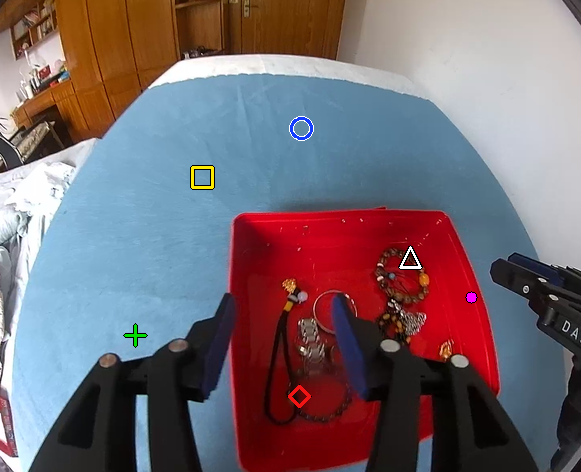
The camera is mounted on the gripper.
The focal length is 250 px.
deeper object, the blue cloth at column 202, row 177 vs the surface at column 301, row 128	surface at column 301, row 128
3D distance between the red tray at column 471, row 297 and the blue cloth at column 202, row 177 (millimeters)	394
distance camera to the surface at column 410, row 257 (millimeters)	284
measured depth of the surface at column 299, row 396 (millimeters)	202
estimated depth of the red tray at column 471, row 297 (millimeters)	208
